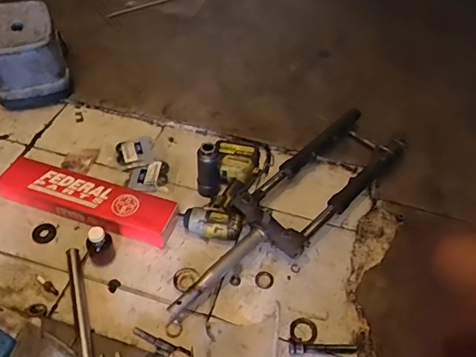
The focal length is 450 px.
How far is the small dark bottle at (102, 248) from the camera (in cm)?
93.0
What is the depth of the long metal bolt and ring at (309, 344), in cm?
86.2
